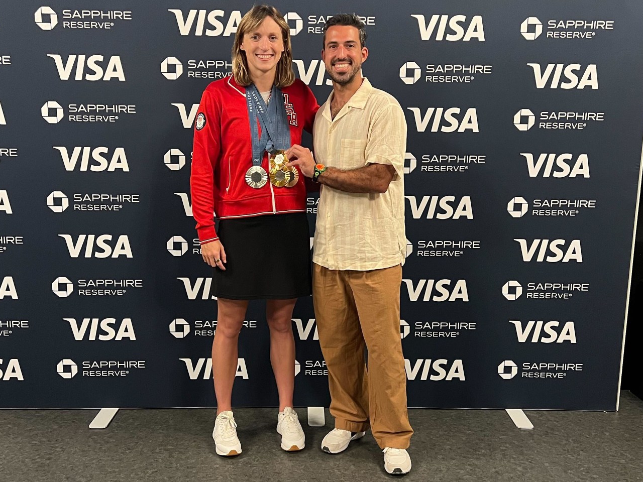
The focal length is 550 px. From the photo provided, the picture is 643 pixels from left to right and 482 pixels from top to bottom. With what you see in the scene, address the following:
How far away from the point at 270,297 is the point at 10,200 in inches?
54.1

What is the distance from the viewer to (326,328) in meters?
2.25

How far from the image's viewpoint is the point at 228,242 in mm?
2153

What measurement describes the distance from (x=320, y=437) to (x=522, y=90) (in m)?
1.82

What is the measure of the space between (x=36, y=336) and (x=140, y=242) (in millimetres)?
698

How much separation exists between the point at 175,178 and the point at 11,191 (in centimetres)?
77

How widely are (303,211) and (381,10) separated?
1001mm

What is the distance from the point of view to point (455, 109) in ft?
8.34

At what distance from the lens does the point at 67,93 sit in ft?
8.15

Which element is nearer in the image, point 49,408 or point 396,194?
point 396,194

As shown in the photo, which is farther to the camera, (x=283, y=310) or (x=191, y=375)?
(x=191, y=375)

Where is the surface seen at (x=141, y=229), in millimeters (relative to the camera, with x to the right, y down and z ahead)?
(-856, -56, 2605)

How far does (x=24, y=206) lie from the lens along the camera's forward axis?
2.56m

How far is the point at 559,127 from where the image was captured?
2.57 metres

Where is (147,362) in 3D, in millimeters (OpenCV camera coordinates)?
(-860, 604, 2718)

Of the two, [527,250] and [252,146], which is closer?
[252,146]

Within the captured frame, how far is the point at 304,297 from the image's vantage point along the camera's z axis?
108 inches

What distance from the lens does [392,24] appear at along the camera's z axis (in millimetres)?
2468

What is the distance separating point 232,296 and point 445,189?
1129 millimetres

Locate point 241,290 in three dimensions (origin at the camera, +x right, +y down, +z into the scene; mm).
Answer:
(-313, 196, 2164)

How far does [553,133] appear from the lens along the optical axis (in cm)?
258
